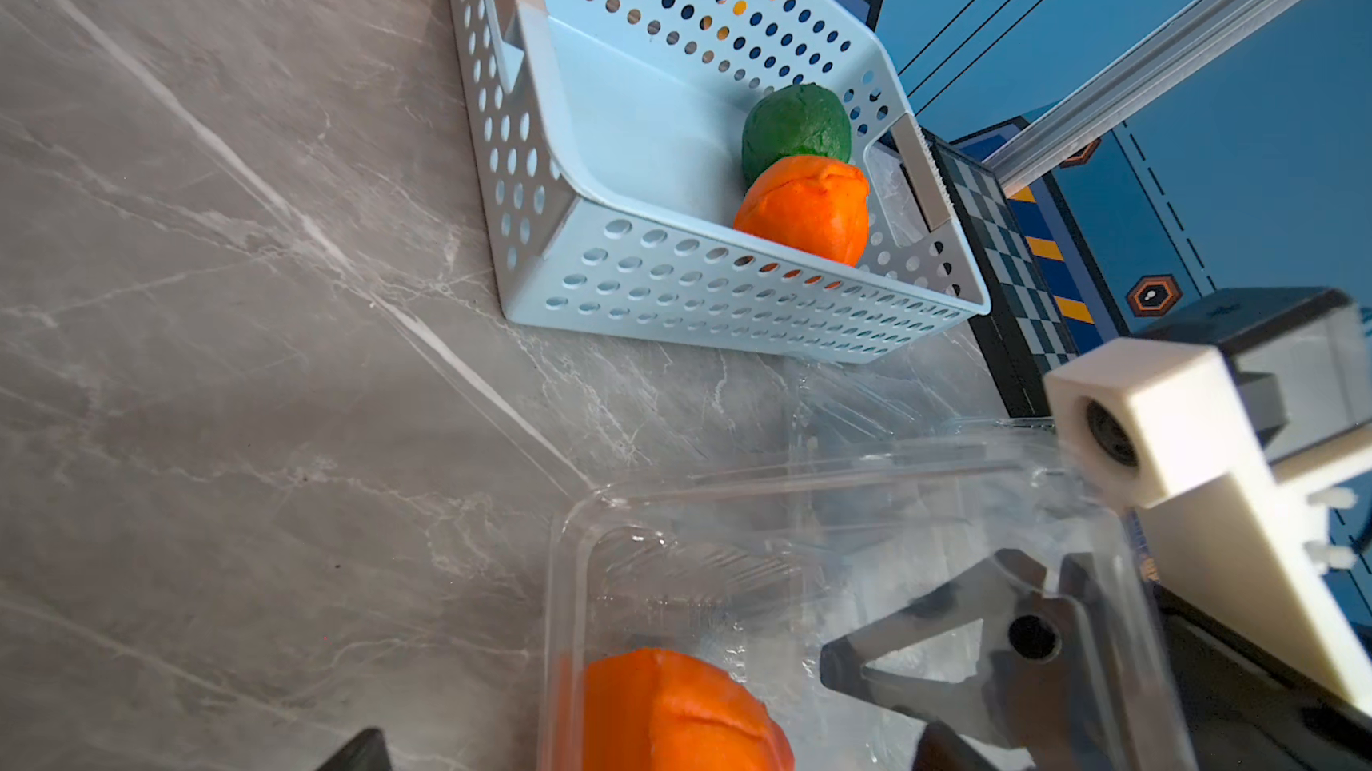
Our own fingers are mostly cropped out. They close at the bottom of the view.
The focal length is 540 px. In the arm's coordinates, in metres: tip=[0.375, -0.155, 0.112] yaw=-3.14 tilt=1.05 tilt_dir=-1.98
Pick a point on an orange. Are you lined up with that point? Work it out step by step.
Orange: pixel (687, 753)
Spot straight below the gripper: (483, 747)
Offset right in the image ≈ 0.036 m
Offset up in the image ≈ -0.001 m
Image right, in the arm's axes = (cos(yaw), sin(yaw)) = (cos(-3.14), sin(-3.14)) = (-1.000, -0.002)
Image up, in the arm's axes = (-sin(yaw), cos(yaw)) = (0.002, -1.000)
Move = offset right * image right + offset up * image up = 0.036 * (-1.000, -0.002) + (-0.001) * (0.002, -1.000) = (-0.036, 0.001) m
Goal = tip + move = (0.375, -0.155) + (-0.036, 0.001) = (0.339, -0.154) m
Length of the move = sqrt((-0.036)^2 + 0.001^2) = 0.036 m
Lined up (within 0.02 m)? 0.036 >= 0.02, so no
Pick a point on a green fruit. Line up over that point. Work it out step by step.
Green fruit: pixel (799, 121)
Spot straight below the gripper: (483, 747)
Offset right in the image ≈ 0.127 m
Offset up in the image ≈ 0.314 m
Image right, in the arm's axes = (cos(yaw), sin(yaw)) = (cos(-3.14), sin(-3.14)) = (-1.000, -0.002)
Image up, in the arm's axes = (-sin(yaw), cos(yaw)) = (0.002, -1.000)
Move = offset right * image right + offset up * image up = 0.127 * (-1.000, -0.002) + 0.314 * (0.002, -1.000) = (-0.126, -0.314) m
Goal = tip + move = (0.375, -0.155) + (-0.126, -0.314) = (0.249, -0.469) m
Length of the move = sqrt((-0.126)^2 + (-0.314)^2) = 0.338 m
Lined up before the move (within 0.02 m)? 0.338 >= 0.02, so no
